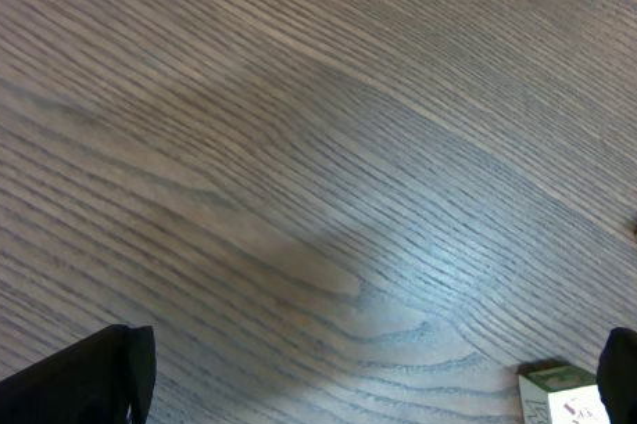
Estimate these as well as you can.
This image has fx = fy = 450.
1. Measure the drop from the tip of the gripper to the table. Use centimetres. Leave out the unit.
12.2
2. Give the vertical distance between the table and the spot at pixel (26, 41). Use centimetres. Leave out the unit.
0.0
